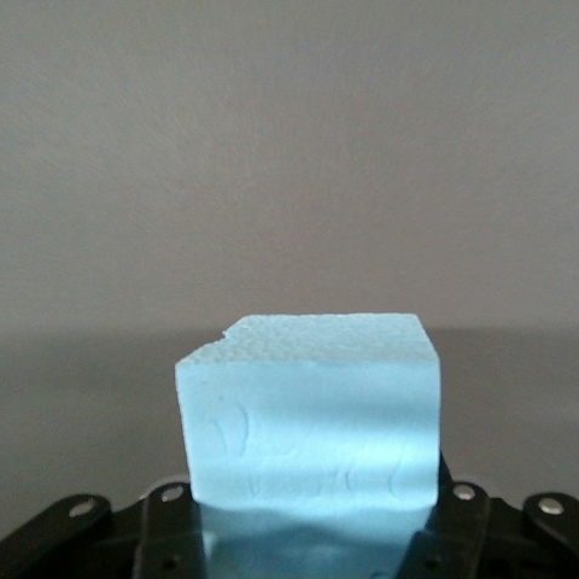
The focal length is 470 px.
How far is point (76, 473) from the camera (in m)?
0.260
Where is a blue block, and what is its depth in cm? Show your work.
Position in the image: (309, 413)
Endpoints: (183, 418), (438, 415)
Size in the image = √((438 − 183)² + (418 − 415)²) = 255 px
True size ≈ 5.7 cm
Depth = focal length × true size ÷ size in the image = 470 × 5.7 ÷ 255 = 10.5 cm
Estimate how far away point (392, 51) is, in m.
0.223
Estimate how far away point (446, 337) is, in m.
0.239
